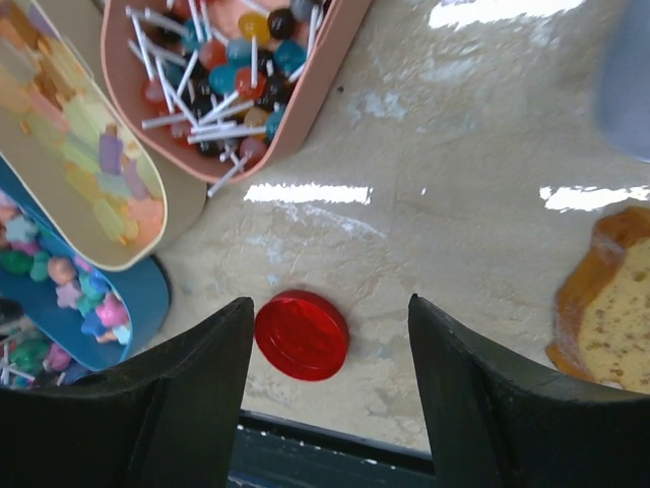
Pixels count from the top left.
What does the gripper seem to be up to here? Apparently reaching to pick up a small red object.
If you measured straight from the point @ (61, 305) to the red lid @ (302, 334) with a ruler, what would you get in centimetres? Write numbers in words. Twenty-one centimetres
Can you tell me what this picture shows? A dark two-fingered gripper reaches over a shiny tabletop towards a round red lid-like object, with containers of colourful sweets and small shapes on the left and what looks like a slice of bread or cake on the right.
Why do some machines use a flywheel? A flywheel stores rotational energy and helps keep the machine's speed steady.
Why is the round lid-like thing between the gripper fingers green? It's red, not green.
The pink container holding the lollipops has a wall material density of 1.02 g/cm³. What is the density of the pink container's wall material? 1.02 g/cm³
How far apart, point to point, are the beige tray @ (76, 153) and the pink tray @ (229, 76) in centimetres? Write numbers in words. Fourteen centimetres
